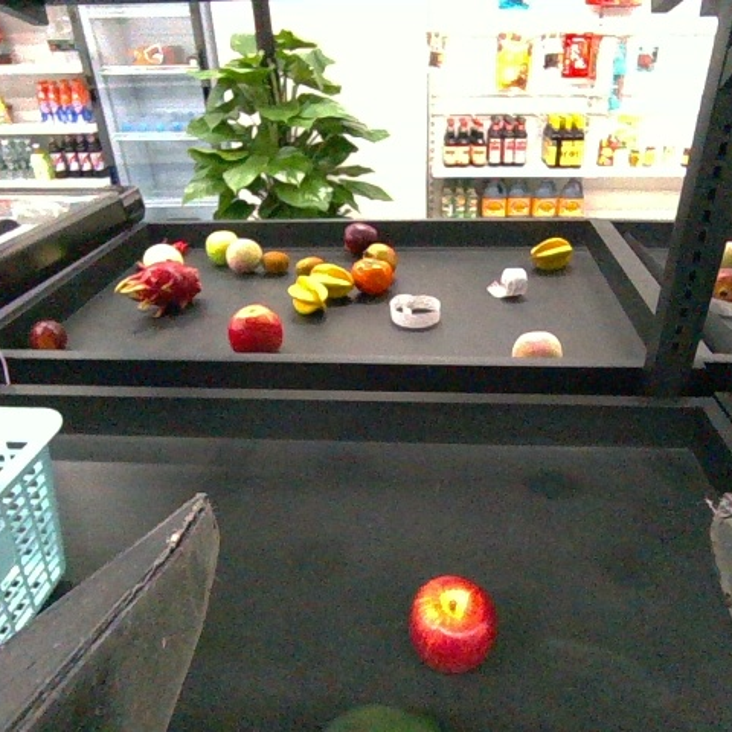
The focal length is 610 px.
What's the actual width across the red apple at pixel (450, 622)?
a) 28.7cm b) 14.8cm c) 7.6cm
c
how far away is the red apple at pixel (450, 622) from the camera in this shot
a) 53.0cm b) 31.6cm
a
